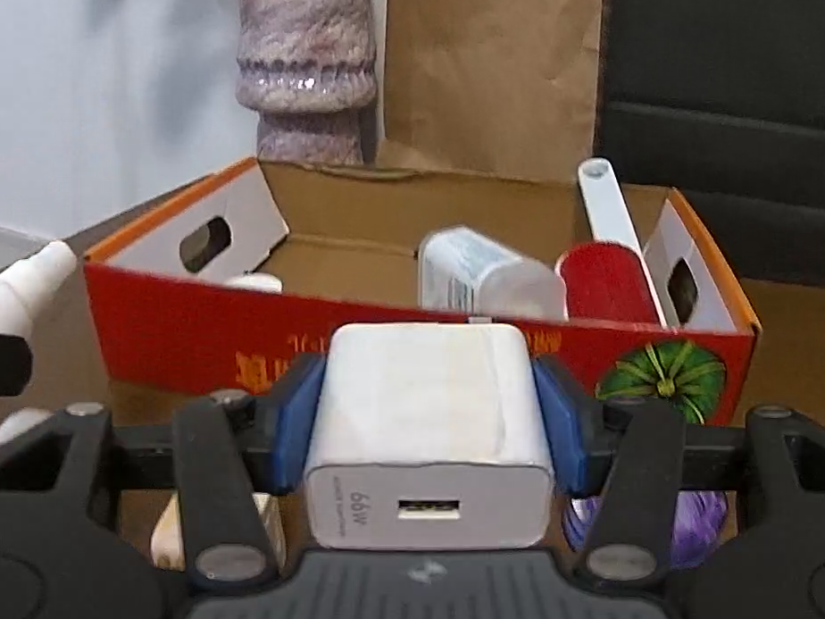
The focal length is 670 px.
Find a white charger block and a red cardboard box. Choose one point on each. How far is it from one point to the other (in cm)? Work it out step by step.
White charger block: at (429, 439), depth ≈ 10.3 cm
Red cardboard box: at (340, 233), depth ≈ 52.5 cm
Gap in the image plane ≈ 7.4 cm
Depth gap = 52.5 - 10.3 = 42.2 cm
Distance = sqrt(gap in the image plane^2 + depth gap^2) = sqrt(7.4^2 + 42.2^2) = 42.8 cm
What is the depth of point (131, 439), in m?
0.089
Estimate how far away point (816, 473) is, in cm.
7.4
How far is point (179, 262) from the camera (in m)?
0.387
